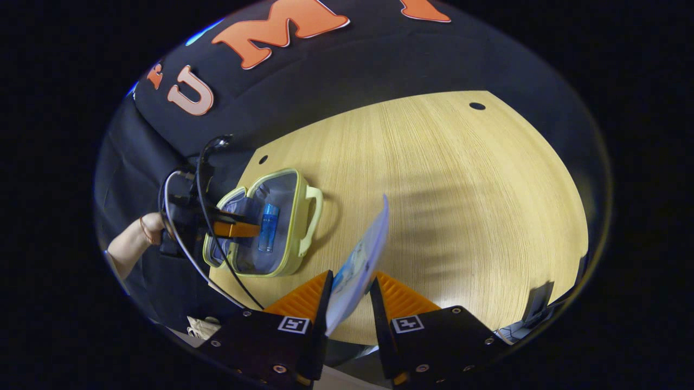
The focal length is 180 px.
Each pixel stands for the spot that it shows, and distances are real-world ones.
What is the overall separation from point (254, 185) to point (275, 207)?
0.397 feet

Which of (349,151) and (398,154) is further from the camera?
(349,151)

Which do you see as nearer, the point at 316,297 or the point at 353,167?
the point at 316,297

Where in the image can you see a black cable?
(232, 266)

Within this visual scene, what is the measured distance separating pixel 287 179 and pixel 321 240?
0.215 m

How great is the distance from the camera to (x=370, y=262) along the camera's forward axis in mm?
100

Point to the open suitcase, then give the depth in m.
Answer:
(287,249), 0.303 m

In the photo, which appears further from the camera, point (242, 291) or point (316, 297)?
point (242, 291)

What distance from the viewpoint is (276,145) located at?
2.376 feet

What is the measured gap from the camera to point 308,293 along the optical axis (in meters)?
0.105

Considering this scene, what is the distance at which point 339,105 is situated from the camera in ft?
1.860

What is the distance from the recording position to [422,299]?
3.47 inches

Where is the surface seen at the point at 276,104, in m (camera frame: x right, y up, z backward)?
(-0.269, 0.411, -0.527)

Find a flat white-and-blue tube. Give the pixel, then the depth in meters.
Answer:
[360,260], 0.109 meters

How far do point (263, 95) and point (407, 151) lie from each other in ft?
1.800

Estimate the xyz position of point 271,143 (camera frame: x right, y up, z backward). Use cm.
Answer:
(-36.9, 31.2, -75.9)

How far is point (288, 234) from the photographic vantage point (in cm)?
31.5

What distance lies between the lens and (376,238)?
107 mm

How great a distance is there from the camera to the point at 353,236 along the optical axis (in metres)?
0.348

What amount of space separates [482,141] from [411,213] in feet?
0.971
